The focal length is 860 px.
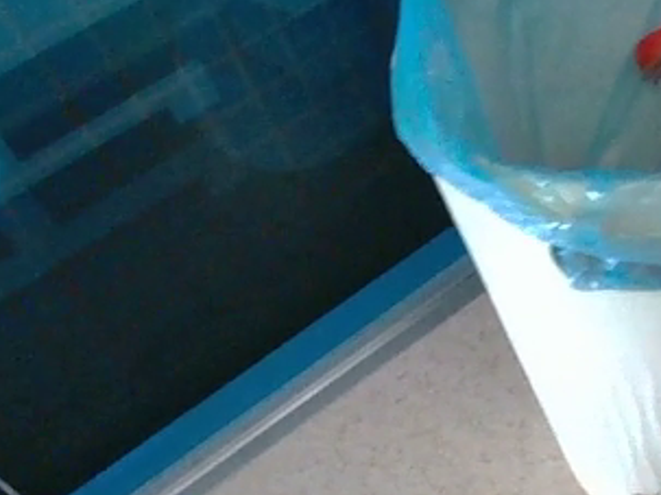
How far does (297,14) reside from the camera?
0.63 m

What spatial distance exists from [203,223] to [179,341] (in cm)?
10.3

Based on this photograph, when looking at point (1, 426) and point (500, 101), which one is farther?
point (1, 426)

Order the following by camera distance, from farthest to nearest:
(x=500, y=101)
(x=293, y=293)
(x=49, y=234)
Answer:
(x=293, y=293) > (x=49, y=234) > (x=500, y=101)

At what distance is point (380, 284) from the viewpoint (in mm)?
767

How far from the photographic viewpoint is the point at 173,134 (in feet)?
2.07

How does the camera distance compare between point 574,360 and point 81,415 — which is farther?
point 81,415

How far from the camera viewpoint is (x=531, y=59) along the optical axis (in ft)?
1.54

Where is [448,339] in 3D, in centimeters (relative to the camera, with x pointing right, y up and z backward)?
(9.3, -7.2, -66.8)

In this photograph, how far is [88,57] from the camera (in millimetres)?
586

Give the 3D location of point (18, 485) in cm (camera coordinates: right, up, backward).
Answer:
(-23.9, -18.6, -69.6)

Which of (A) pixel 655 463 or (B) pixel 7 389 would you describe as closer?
(A) pixel 655 463

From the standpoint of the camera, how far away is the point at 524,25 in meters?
0.45

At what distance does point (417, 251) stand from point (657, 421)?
42.3cm

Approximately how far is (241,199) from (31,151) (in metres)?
0.15

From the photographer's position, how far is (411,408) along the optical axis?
2.067 ft

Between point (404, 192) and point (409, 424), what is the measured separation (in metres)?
0.22

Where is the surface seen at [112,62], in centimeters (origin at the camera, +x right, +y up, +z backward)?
(-13.7, 11.8, -59.3)

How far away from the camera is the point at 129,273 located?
2.173 feet

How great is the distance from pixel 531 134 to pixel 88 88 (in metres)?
0.29

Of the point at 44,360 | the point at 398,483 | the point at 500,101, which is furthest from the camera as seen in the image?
the point at 44,360

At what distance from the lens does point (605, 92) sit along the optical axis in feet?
1.64

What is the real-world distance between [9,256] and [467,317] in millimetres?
332
